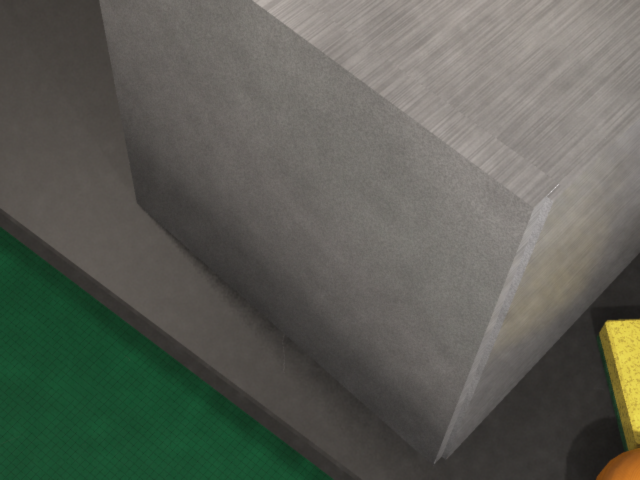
Depth to the spot at <329, 349>, please. (Unit: metres)
Answer: 0.643 meters
More than 1 meter between the camera and the spot at <456, 391>? Write 1 for yes and 0 for no.
Answer: 0
The spot at <483, 71> and the spot at <635, 222>: which one is nearer to the camera?
Answer: the spot at <483, 71>
